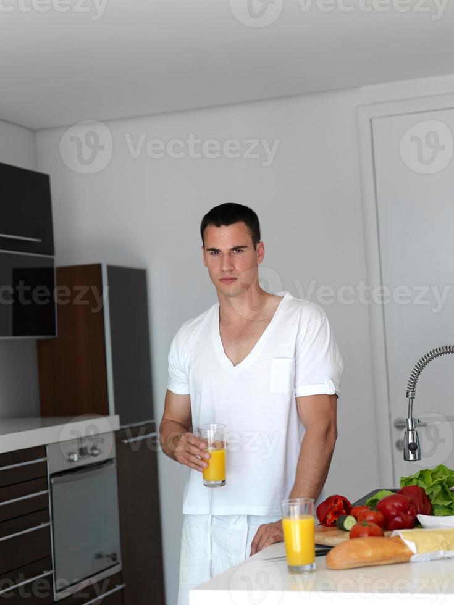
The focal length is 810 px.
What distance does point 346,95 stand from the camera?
3.91 m

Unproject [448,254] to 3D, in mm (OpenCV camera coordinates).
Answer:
(1026, -221, 3766)

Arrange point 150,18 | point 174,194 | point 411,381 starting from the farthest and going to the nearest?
1. point 174,194
2. point 150,18
3. point 411,381

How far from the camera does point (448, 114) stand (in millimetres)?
3764

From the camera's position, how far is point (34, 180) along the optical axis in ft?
12.3

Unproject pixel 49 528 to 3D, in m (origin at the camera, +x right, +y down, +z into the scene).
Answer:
(-0.73, 0.94, 3.37)

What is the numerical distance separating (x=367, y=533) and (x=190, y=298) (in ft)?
8.89

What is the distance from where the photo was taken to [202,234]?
2391mm

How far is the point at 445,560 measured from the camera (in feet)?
4.89

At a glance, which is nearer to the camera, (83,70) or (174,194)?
(83,70)

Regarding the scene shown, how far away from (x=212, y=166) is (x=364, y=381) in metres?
1.32

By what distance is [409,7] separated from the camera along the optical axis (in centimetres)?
293

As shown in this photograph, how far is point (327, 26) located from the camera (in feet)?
10.1

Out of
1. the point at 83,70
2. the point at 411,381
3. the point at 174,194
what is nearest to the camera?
the point at 411,381

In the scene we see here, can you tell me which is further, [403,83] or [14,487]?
[403,83]

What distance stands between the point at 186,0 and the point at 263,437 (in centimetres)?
151

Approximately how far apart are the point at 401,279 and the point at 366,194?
1.45ft

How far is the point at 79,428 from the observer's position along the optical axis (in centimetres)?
357

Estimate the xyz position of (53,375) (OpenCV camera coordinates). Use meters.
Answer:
(-0.85, 0.36, 3.98)

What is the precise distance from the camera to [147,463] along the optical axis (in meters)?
4.09

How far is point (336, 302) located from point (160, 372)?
990 mm

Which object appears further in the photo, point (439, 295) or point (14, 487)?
point (439, 295)

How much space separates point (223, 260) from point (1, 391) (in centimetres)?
215
